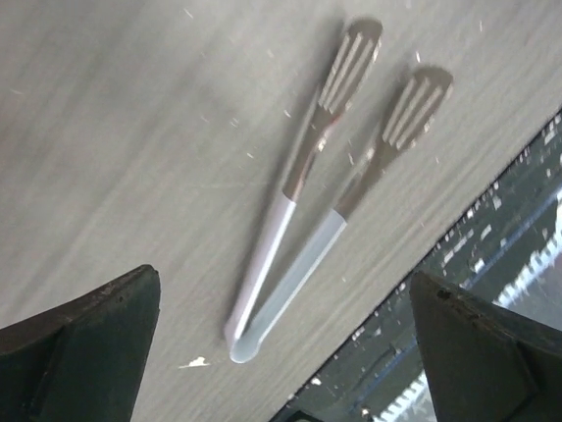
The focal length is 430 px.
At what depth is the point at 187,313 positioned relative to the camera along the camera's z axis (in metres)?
0.302

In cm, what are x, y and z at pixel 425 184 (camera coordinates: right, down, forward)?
(11.0, -2.0, 32.1)

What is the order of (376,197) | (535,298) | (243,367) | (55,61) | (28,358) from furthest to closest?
(535,298)
(243,367)
(376,197)
(55,61)
(28,358)

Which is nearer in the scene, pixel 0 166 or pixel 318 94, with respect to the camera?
pixel 0 166

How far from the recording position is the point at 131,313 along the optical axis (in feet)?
0.402

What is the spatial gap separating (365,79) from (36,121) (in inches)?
7.56

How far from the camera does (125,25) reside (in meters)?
0.220

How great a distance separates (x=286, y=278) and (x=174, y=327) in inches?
3.47

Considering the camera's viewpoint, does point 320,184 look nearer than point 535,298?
Yes

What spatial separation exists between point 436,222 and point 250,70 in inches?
7.61

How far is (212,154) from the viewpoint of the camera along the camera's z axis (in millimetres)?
261

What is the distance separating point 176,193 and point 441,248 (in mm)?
223

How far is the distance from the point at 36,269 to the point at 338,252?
0.204 metres

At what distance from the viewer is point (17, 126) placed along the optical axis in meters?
0.223

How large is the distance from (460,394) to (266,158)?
196 millimetres

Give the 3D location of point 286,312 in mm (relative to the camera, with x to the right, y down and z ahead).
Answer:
(5, 80, 331)

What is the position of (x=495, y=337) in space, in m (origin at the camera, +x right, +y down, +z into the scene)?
(0.043, 0.025, 0.083)

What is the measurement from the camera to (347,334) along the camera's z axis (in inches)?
14.21

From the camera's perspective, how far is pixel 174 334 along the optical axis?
30.6 cm

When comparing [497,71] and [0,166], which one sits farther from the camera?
[497,71]

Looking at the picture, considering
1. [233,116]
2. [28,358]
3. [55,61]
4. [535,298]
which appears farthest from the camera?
[535,298]

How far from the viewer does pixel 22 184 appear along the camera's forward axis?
0.235 m

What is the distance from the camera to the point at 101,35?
0.219m
